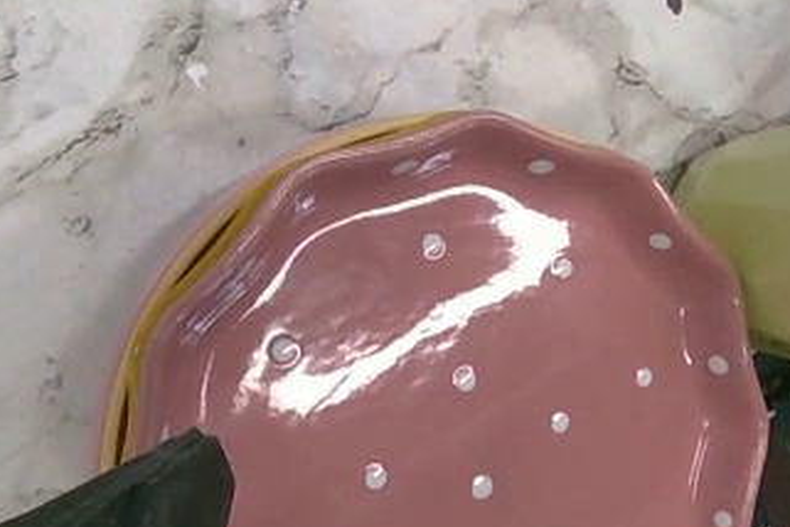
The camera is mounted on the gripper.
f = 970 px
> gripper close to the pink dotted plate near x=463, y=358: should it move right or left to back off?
Right
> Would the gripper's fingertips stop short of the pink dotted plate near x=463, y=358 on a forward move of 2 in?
Yes
